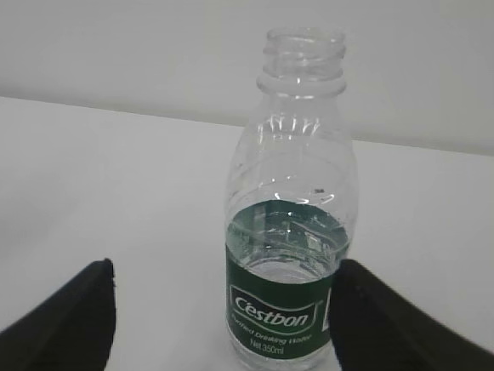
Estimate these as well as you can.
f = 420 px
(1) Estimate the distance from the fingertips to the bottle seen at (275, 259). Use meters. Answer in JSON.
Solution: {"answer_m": 0.057}
